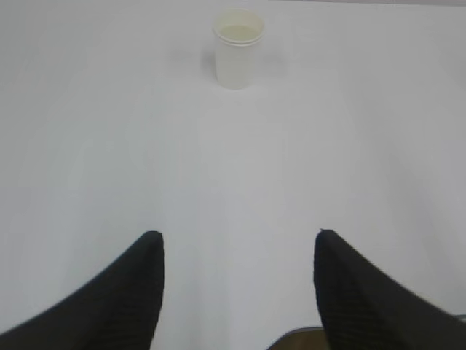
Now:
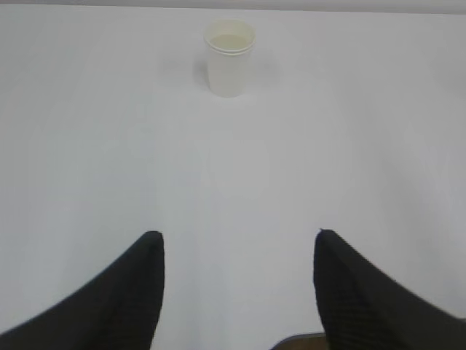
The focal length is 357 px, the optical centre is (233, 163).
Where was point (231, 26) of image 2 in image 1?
[241, 17]
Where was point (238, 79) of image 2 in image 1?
[246, 71]
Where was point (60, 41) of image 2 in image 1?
[66, 31]
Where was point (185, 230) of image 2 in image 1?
[191, 224]
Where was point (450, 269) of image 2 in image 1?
[459, 267]
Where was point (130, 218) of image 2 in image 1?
[137, 211]
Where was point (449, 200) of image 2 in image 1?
[460, 198]
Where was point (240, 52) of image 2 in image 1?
[249, 44]
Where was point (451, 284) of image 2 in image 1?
[460, 283]
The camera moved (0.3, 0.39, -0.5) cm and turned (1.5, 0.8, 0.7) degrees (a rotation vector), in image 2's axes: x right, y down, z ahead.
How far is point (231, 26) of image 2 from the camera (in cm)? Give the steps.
In image 1: (241, 17)
Lens distortion: small
Without the rotation = (241, 17) rotated by (-1.5, -0.8, -0.7) degrees = (234, 28)
Parallax in x = 234 - 231 = 3 px, too small to triangulate
Depth ≈ 49.9 cm
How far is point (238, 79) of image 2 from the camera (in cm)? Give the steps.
In image 1: (246, 71)
Lens distortion: small
Without the rotation = (246, 71) rotated by (-1.5, -0.8, -0.7) degrees = (240, 81)
Parallax in x = 240 - 238 = 2 px, too small to triangulate
Depth ≈ 50.9 cm
